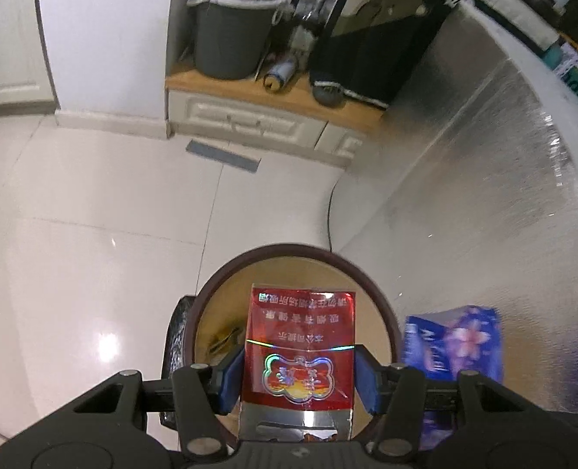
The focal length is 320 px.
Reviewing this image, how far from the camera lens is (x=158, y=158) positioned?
0.98m

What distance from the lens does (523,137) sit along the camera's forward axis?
12.50 inches

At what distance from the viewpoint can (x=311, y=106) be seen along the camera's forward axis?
915mm

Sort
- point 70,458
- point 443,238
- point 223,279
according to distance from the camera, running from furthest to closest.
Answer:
point 443,238, point 223,279, point 70,458

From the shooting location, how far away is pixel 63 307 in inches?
27.50

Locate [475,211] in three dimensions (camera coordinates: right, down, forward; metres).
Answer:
(0.253, -0.038, 0.390)

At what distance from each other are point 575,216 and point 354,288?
0.28 metres

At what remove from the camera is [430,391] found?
8.6cm

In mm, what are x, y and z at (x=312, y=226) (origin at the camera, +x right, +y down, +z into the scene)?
(72, -26, 1009)

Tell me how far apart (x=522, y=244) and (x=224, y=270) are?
13.18 inches

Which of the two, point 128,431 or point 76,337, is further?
point 76,337

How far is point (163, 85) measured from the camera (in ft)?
2.77

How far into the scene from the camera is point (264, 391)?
0.13 metres

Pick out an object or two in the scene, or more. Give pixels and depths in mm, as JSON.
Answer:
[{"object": "silver-sided table", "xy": [495, 186], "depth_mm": 359}, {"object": "grey lined bucket", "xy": [226, 30], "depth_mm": 722}, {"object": "red cigarette pack", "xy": [300, 350], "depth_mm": 137}, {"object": "low wooden step", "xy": [262, 95], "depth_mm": 881}, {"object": "wrapper", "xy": [452, 350], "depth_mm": 198}, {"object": "round brown-rimmed bin", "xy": [383, 303], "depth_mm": 376}]

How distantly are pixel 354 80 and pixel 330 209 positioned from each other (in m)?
0.42

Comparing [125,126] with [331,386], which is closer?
[331,386]

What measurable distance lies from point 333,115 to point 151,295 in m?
0.73

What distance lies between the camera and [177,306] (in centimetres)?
57.3
